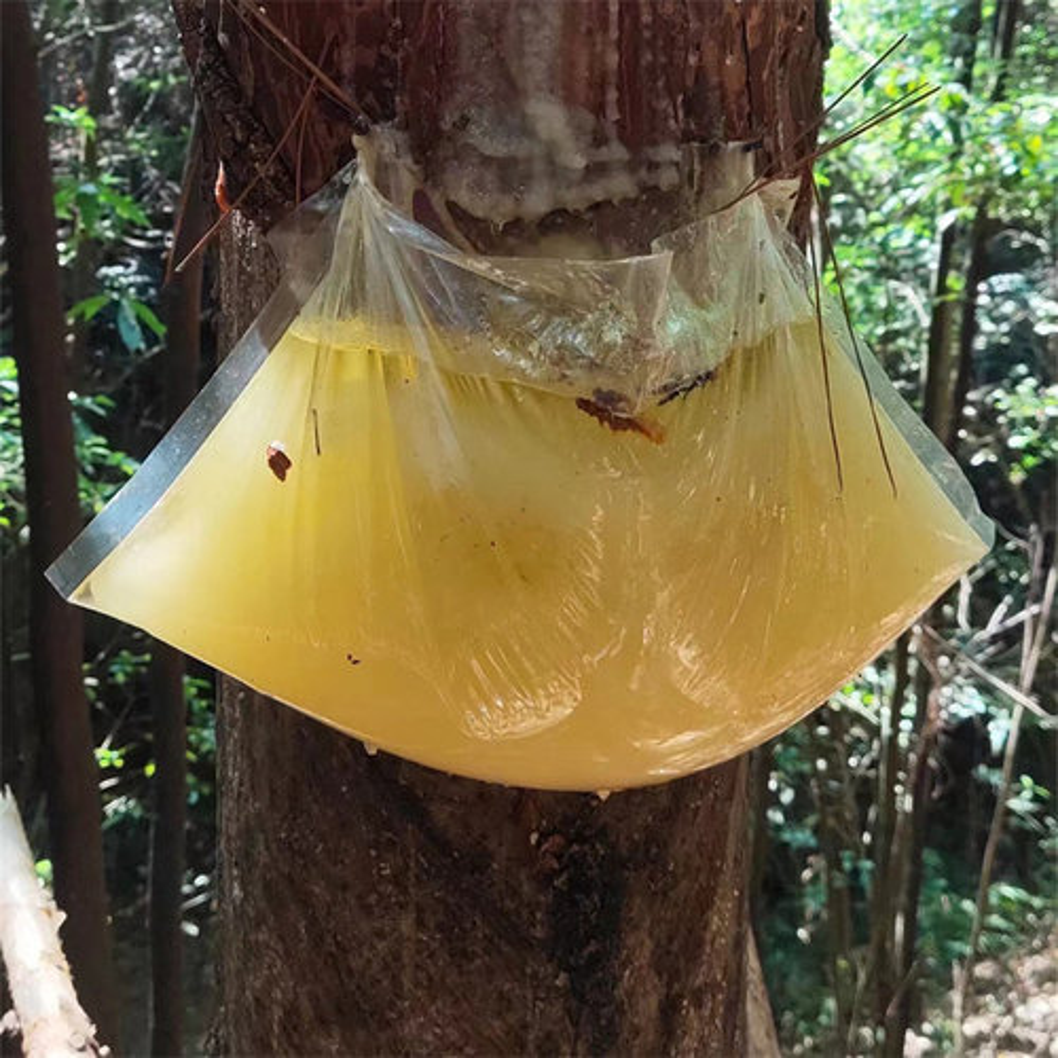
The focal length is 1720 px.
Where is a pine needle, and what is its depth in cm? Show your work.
Location: (851, 333)
Endpoints: (813, 176), (894, 498)
Span in pixels = sqrt((894 - 813)^2 + (498 - 176)^2) = 332 px
Actual span: about 12.9 cm
Distance = focal length * actual span / span in pixels = 1720 * 12.9 / 332 = 66.8 cm
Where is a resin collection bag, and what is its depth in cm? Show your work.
Location: (540, 502)
Endpoints: (77, 540), (972, 496)
Span in pixels = sqrt((972 - 77)^2 + (540 - 496)^2) = 896 px
Actual span: about 32.0 cm
Distance = focal length * actual span / span in pixels = 1720 * 32.0 / 896 = 61.4 cm
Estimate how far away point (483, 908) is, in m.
0.66
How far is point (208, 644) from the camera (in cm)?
62.1
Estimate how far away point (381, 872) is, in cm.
66.6
